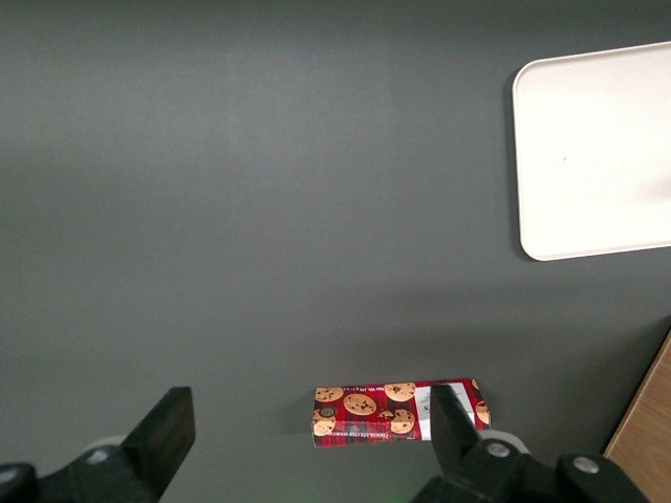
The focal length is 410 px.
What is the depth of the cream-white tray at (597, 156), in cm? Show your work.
Real span ≈ 26.7 cm
Edge pixels: (590, 53), (601, 254)
Span in the image = √((601 - 590)² + (254 - 53)²) = 201 px
Depth = focal length × real span / span in the image = 410 × 26.7 / 201 = 54.5 cm
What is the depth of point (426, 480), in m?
0.644
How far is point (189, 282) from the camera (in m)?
0.592
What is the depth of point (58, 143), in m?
0.559
